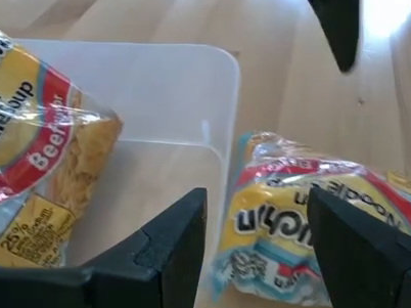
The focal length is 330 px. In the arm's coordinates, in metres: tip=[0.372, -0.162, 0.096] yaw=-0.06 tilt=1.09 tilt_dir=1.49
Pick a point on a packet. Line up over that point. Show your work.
Packet: pixel (286, 198)
Going straight down, the gripper lands at: (243, 275)
Error right in the image ≈ 0.019 m
Error up in the image ≈ 0.027 m
Image right, in the arm's axes = (cos(yaw), sin(yaw)) = (cos(-0.06), sin(-0.06)) = (0.998, -0.060)
Image up, in the arm's axes = (-sin(yaw), cos(yaw)) = (0.060, 0.998)
Move = error right × image right + error up × image up = 0.019 × (0.998, -0.060) + 0.027 × (0.060, 0.998) = (0.021, 0.026) m
New position = tip + move = (0.372, -0.162) + (0.021, 0.026) = (0.393, -0.136) m
Length of the move = √(0.021² + 0.026²) = 0.033 m
Lined up to begin with (within 0.02 m)? 0.033 ≥ 0.02, so no
